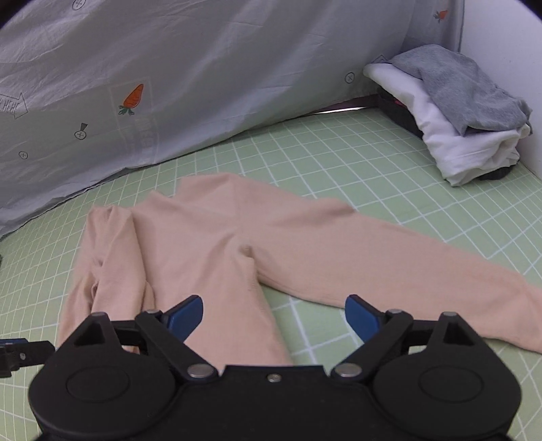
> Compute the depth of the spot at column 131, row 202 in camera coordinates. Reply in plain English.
Maybe 37.7 centimetres.
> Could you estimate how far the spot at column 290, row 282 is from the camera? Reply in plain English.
Approximately 23.8 centimetres.
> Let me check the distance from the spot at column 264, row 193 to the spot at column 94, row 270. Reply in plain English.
It's about 24.4 centimetres.
